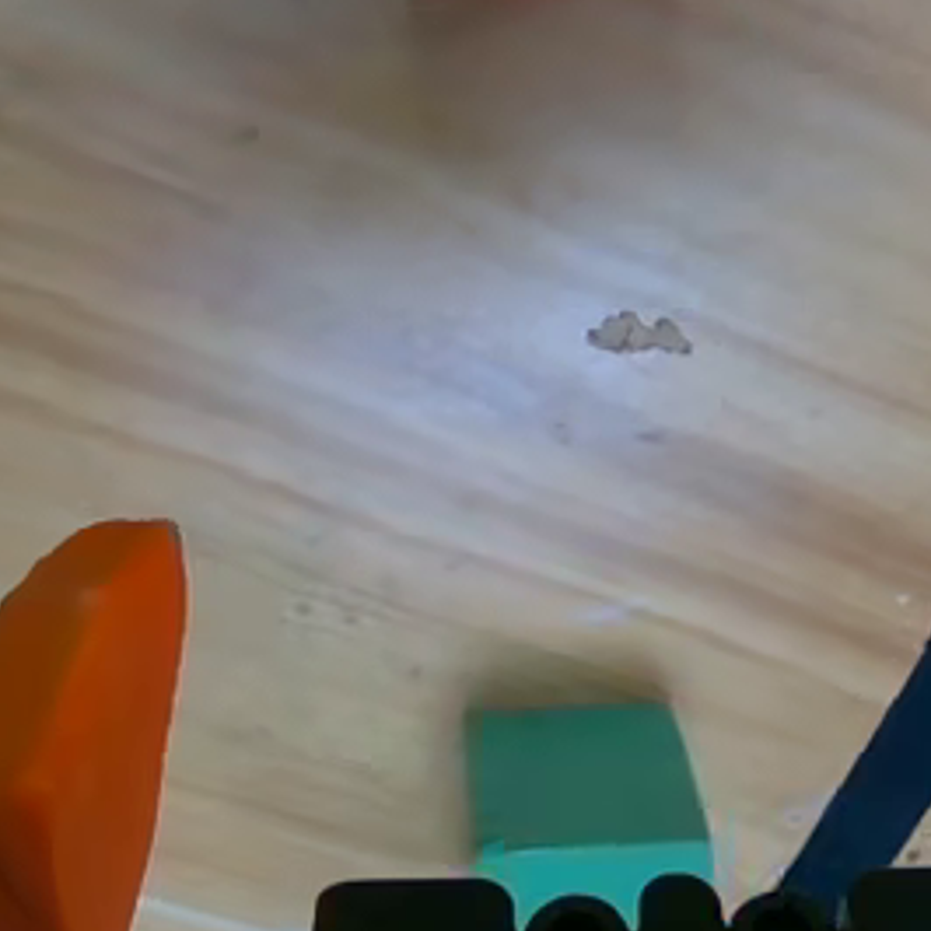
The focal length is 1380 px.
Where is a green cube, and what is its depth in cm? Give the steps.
Pixel: (586, 796)
Opposite edges: (475, 820), (702, 810)
Size in pixels = √((702 − 475)² + (820 − 810)²) = 227 px
True size ≈ 3.9 cm
Distance = focal length × true size ÷ size in pixels = 1380 × 3.9 ÷ 227 = 23.7 cm
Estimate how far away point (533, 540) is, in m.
0.246
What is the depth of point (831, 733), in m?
0.267
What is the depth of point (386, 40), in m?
0.208
